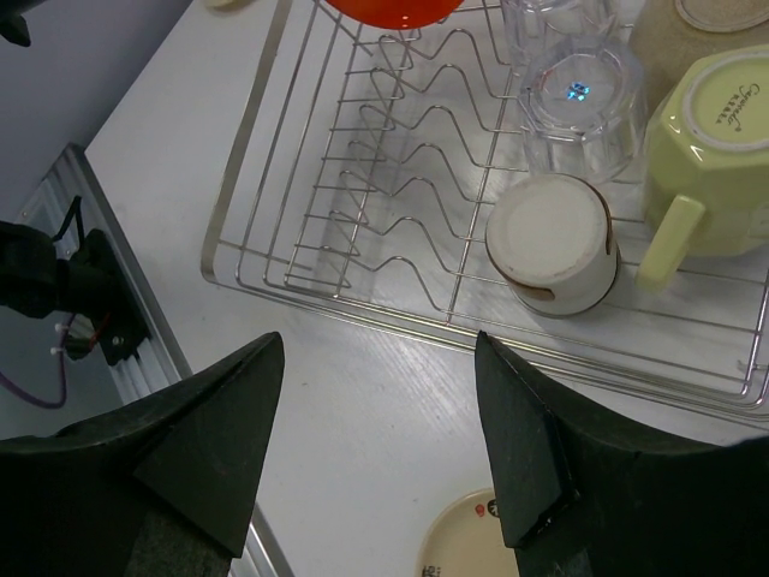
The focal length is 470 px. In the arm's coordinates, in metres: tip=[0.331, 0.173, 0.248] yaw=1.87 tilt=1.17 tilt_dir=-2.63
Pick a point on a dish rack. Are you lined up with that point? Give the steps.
Dish rack: pixel (377, 149)
Where the gripper would land if lowered straight down: (532, 379)
Error right in the image ≈ -0.129 m
Error up in the image ≈ 0.219 m
Image right, in the arm's axes = (cos(yaw), sin(yaw)) = (cos(1.87), sin(1.87)) = (-0.295, 0.956)
Image up, in the arm's axes = (-sin(yaw), cos(yaw)) = (-0.956, -0.295)
Move = error right × image right + error up × image up = -0.129 × (-0.295, 0.956) + 0.219 × (-0.956, -0.295) = (-0.171, -0.188) m
New position = tip + move = (0.331, 0.173) + (-0.171, -0.188) = (0.160, -0.015) m
Length of the move = √((-0.171)² + (-0.188)²) = 0.254 m
Lined up (within 0.02 m)? 0.254 ≥ 0.02, so no
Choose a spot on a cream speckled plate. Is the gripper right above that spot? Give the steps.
Cream speckled plate: pixel (463, 546)
Where the gripper would land if lowered straight down: (532, 379)
Error right in the image ≈ -0.058 m
Error up in the image ≈ -0.120 m
Image right, in the arm's axes = (cos(yaw), sin(yaw)) = (cos(1.87), sin(1.87)) = (-0.295, 0.956)
Image up, in the arm's axes = (-sin(yaw), cos(yaw)) = (-0.956, -0.295)
Move = error right × image right + error up × image up = -0.058 × (-0.295, 0.956) + (-0.120) × (-0.956, -0.295) = (0.132, -0.020) m
New position = tip + move = (0.331, 0.173) + (0.132, -0.020) = (0.463, 0.153) m
Length of the move = √(0.132² + (-0.020)²) = 0.134 m
Lined up (within 0.02 m)? 0.134 ≥ 0.02, so no
